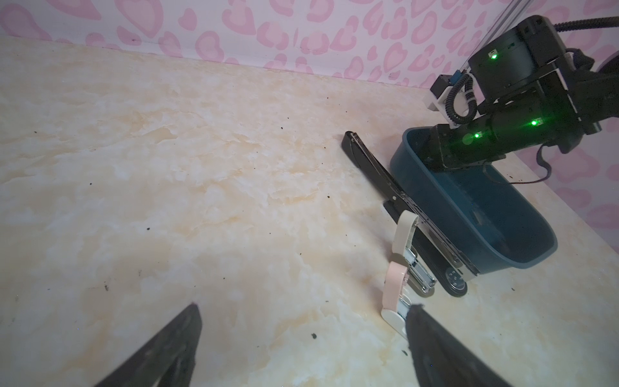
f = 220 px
With one ping from a sonar on the camera, would it pick up the echo off the long black stapler located at column 368, row 160 before the one off the pink stapler located at column 395, row 284?
Options: no | yes
no

Which way should the gripper move sideways to back away from the long black stapler located at column 368, row 160, left or right, from the camera's view?
Options: right | left
left

Suppose you tipped the photo onto its side so its top edge faced right. Which of the long black stapler located at column 368, row 160 or the pink stapler located at column 395, row 284 would sit nearer the left edge?
Options: the pink stapler | the long black stapler
the pink stapler

With a dark bar growing down from the image's top, would the long black stapler located at column 368, row 160 stay uncovered longer than the pink stapler located at column 395, row 284?
Options: no | yes
no

If I nudge the long black stapler located at column 368, row 160 horizontally to decrease its separation from the gripper, does it move right or left?
Options: left | right
left

